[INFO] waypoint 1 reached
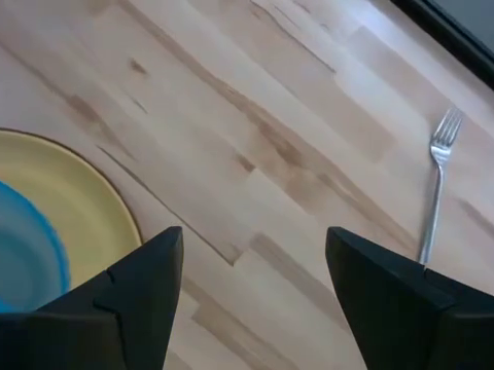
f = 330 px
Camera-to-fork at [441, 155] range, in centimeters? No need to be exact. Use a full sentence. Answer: Seen from the camera, the fork at [441, 155] lies at a depth of 41 centimetres.
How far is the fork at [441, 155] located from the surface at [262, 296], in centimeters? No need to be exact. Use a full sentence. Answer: The real-world distance between the fork at [441, 155] and the surface at [262, 296] is approximately 27 centimetres.
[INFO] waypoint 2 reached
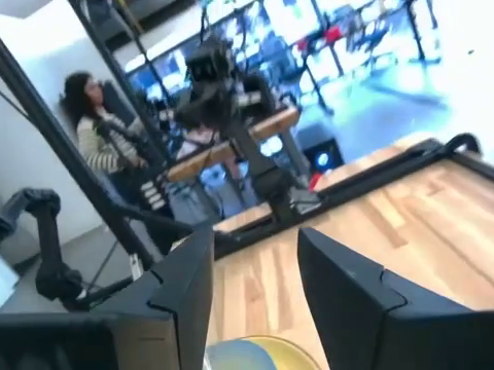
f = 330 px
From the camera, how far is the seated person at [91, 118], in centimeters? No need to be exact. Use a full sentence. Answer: From the viewpoint of this photo, the seated person at [91, 118] is 222 centimetres away.
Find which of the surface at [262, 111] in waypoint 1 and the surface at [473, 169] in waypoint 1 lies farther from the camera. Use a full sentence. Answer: Of the surface at [262, 111] in waypoint 1 and the surface at [473, 169] in waypoint 1, the one sitting further away is the surface at [473, 169] in waypoint 1.
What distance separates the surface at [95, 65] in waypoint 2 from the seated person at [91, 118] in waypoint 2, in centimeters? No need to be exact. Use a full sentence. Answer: Measured in 3D, the distance from the surface at [95, 65] in waypoint 2 to the seated person at [91, 118] in waypoint 2 is 152 centimetres.
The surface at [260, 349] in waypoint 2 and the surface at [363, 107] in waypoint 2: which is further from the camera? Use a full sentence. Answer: Given the surface at [260, 349] in waypoint 2 and the surface at [363, 107] in waypoint 2, the farther one from the lens is the surface at [363, 107] in waypoint 2.
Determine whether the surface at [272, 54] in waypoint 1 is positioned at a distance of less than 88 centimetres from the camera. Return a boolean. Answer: True
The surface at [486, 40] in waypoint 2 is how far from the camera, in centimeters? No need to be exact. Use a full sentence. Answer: The z-distance from the camera to the surface at [486, 40] in waypoint 2 is 386 centimetres.
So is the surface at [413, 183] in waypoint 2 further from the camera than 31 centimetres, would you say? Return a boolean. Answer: True
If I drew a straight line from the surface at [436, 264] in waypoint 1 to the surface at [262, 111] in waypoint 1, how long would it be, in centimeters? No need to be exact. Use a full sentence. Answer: The direct distance between the surface at [436, 264] in waypoint 1 and the surface at [262, 111] in waypoint 1 works out to 26 centimetres.
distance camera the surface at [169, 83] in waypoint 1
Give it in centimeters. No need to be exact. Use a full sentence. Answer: The surface at [169, 83] in waypoint 1 lies at roughly 34 centimetres from the camera.
